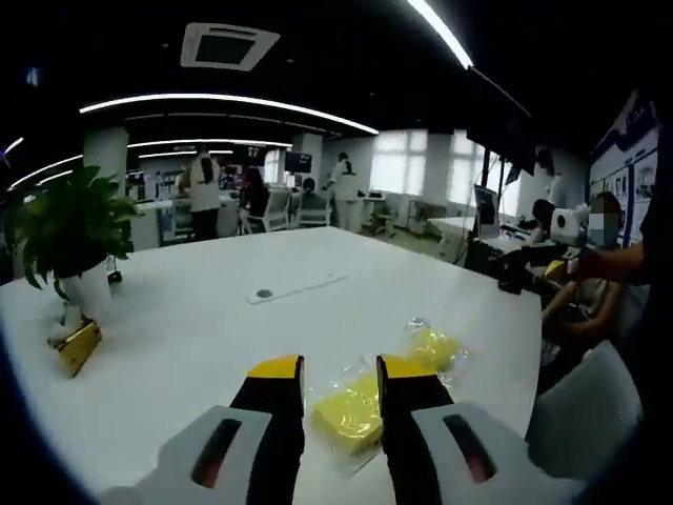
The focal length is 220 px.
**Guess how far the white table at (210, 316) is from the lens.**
about 0.39 metres

